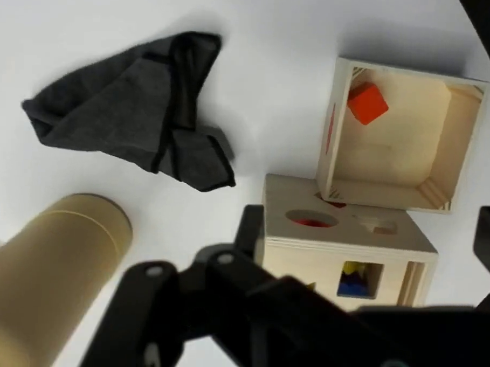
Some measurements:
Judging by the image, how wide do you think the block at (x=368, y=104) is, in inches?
I'd say 1.3 in.
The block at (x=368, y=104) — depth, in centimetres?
I'd say 38.8 cm.
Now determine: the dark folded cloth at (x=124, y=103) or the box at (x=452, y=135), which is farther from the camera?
The box is further away.
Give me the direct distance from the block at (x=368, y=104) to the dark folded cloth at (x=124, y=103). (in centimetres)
Approximately 22.8 cm.
